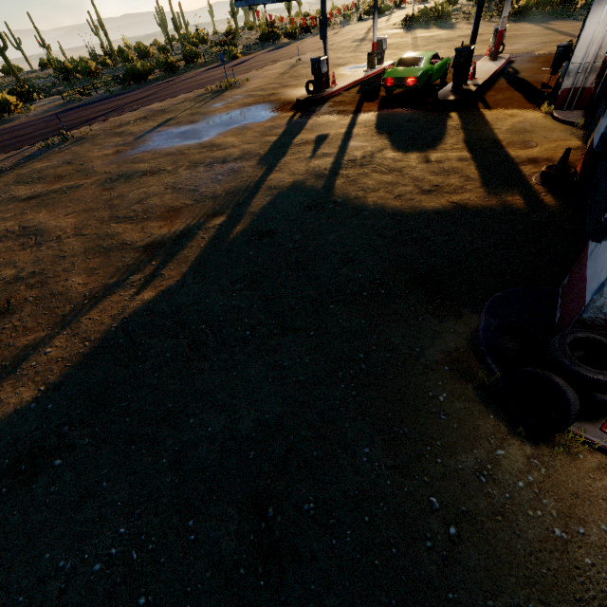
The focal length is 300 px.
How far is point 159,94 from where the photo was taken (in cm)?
2244

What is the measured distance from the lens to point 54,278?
6.99 m

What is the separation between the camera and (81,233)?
8359 mm

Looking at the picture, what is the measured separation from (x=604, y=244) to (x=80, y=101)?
115ft

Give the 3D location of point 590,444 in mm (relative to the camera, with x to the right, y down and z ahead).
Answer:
(2987, 1467, 3160)

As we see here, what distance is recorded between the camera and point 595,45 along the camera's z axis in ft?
29.5

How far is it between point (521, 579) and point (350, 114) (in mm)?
15568

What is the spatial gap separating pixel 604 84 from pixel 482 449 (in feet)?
37.0

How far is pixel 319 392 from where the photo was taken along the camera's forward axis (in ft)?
13.5

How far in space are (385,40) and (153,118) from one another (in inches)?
641

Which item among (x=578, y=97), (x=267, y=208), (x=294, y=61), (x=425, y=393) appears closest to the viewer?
(x=425, y=393)

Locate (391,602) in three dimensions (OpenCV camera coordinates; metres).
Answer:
(0.77, 2.64, 2.67)

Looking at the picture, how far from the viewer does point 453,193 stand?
7410 millimetres

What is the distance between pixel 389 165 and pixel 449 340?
6.67 metres

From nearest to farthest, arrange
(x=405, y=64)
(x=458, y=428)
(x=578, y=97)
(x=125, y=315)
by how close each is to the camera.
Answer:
1. (x=458, y=428)
2. (x=125, y=315)
3. (x=578, y=97)
4. (x=405, y=64)

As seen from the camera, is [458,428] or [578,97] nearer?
[458,428]

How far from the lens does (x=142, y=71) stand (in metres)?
28.2

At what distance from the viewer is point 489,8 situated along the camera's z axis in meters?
42.9

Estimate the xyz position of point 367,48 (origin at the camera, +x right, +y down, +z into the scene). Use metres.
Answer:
(5.96, -23.70, 28.25)

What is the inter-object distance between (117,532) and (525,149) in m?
12.1

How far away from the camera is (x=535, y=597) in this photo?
99.7 inches

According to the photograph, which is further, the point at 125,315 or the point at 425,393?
the point at 125,315

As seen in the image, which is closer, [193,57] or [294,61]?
[294,61]
